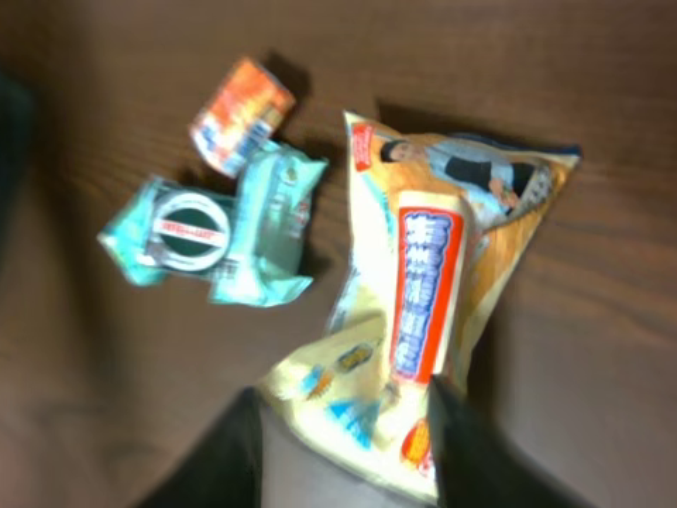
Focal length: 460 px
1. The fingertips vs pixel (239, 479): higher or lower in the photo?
higher
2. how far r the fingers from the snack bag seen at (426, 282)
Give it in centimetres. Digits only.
13.2
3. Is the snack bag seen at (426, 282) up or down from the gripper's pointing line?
down
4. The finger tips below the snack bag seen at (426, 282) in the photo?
yes
